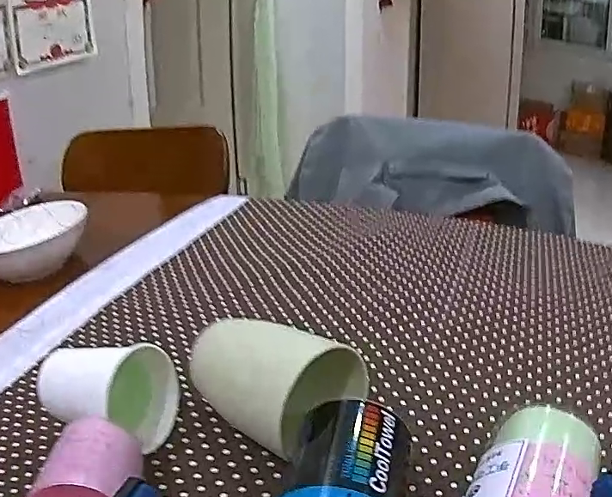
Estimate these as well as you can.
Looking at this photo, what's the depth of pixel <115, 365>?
31.1 cm
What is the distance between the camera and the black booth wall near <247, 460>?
No black booth wall in view, so I can't say.
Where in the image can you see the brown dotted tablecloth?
<459, 306>
